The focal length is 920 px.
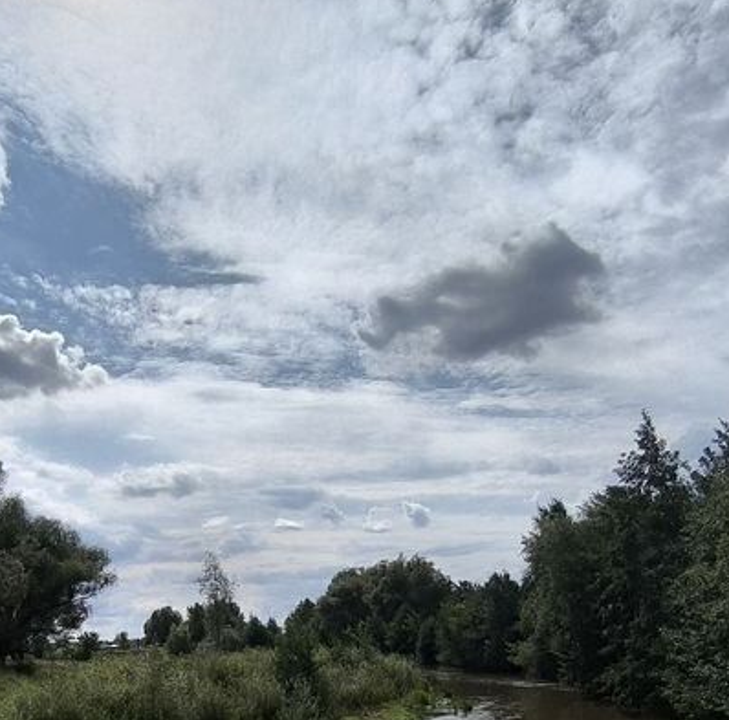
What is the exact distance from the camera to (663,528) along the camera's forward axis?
122ft

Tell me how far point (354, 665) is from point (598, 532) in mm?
12789

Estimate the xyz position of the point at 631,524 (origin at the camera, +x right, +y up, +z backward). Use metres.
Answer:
(11.03, -6.88, -37.99)

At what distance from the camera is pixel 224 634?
57.7 meters

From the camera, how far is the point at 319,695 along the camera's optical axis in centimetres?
3311

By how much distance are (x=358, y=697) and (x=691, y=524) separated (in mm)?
15957

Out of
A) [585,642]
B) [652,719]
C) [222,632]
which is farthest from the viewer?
[222,632]

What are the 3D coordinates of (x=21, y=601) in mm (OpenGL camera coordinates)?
(-19572, -13819, -51367)

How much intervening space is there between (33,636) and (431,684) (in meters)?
23.8

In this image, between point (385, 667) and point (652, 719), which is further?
point (385, 667)

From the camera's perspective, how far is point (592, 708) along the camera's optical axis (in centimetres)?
3883

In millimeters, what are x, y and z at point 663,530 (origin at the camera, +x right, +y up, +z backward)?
(12139, -6965, -37222)

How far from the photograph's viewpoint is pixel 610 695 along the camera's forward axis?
4075 centimetres

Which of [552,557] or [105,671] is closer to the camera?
[105,671]

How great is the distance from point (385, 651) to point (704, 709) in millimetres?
54280

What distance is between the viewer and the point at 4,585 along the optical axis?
158ft

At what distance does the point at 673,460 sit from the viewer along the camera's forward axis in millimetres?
40027

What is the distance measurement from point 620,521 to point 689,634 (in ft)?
36.6

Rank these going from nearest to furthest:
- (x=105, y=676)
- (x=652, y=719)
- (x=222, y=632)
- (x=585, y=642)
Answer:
(x=105, y=676) < (x=652, y=719) < (x=585, y=642) < (x=222, y=632)

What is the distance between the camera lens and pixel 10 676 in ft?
116

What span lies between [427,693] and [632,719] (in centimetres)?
1090

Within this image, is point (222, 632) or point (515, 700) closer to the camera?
point (515, 700)

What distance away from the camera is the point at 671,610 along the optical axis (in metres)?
33.5
